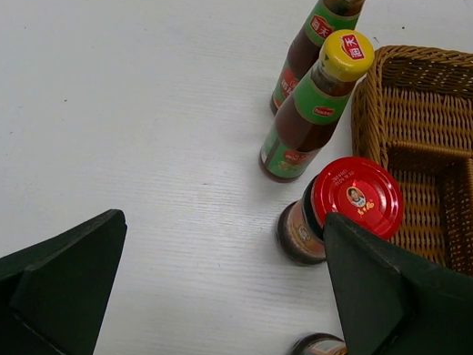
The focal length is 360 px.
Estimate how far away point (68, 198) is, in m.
0.359
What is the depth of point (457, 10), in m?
0.510
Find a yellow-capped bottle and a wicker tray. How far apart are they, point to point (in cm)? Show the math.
Yellow-capped bottle: pixel (307, 118), depth: about 27.5 cm
Wicker tray: pixel (443, 116), depth: about 43.5 cm
Gap in the image plane: about 20.2 cm
Depth gap = 43.5 - 27.5 = 16.0 cm
Straight-line distance = sqrt(gap in the image plane^2 + depth gap^2) = sqrt(20.2^2 + 16.0^2) = 25.8 cm
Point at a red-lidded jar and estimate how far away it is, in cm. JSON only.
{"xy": [352, 187], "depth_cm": 25.1}
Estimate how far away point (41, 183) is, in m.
0.362
